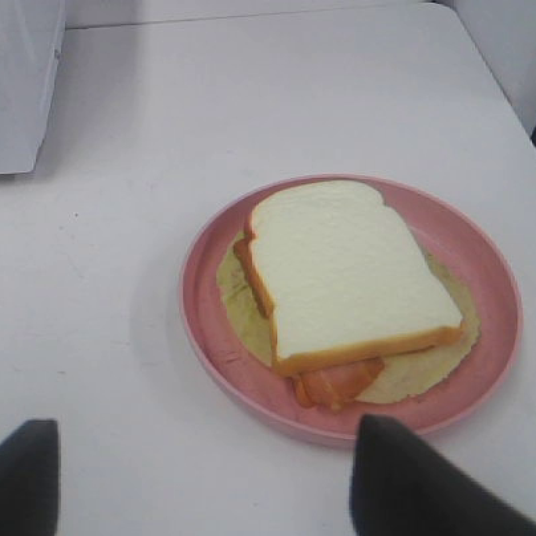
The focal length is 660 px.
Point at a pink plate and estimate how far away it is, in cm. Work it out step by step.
Location: (442, 231)
Edges: (188, 334), (512, 279)
Apparent size = √((512 − 188)² + (334 − 279)²) = 329 px
Real size ≈ 20.6 cm
Distance from the camera = focal length × real size ÷ apparent size = 660 × 20.6 ÷ 329 = 41.3 cm
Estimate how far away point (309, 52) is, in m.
0.648
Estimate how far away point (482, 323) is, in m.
0.419
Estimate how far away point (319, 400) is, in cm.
37.1
